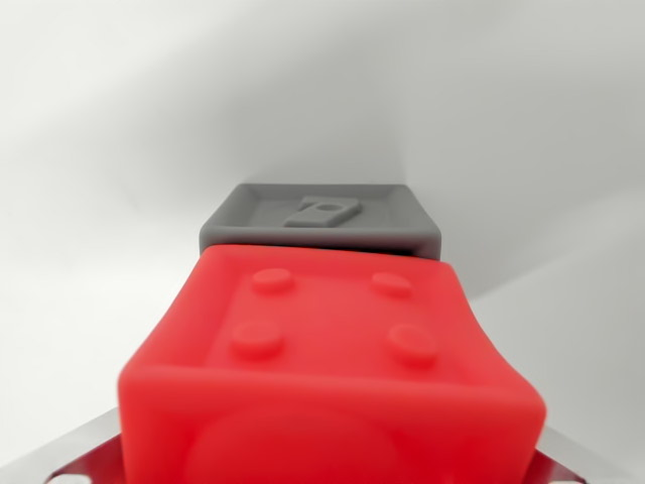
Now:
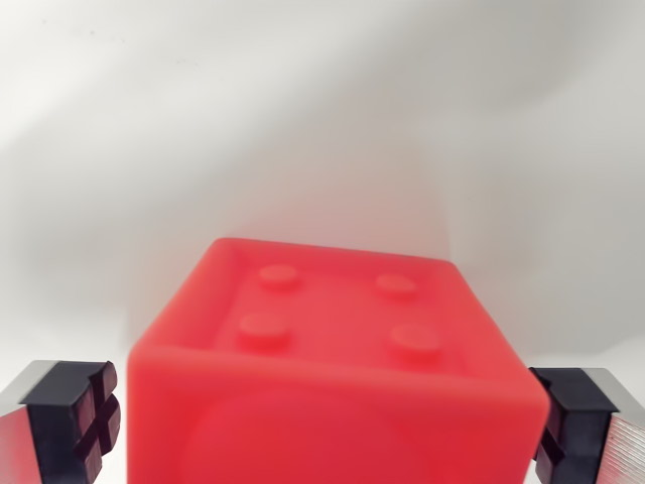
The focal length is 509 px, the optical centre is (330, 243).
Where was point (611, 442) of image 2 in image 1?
out of view
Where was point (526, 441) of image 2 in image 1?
moved
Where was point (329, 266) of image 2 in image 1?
moved
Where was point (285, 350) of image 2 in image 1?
moved
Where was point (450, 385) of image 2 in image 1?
moved
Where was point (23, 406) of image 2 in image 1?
out of view
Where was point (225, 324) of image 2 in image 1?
moved
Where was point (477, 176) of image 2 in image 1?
out of view
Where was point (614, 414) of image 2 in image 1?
out of view
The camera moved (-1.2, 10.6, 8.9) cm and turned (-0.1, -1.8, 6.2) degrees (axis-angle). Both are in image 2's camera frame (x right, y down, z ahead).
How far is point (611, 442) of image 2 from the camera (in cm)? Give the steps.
Match in image 1: out of view, so can't triangulate
Depth ≈ 8.8 cm
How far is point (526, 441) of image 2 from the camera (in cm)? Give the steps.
Match in image 1: it moved, so can't triangulate
Depth ≈ 6.8 cm
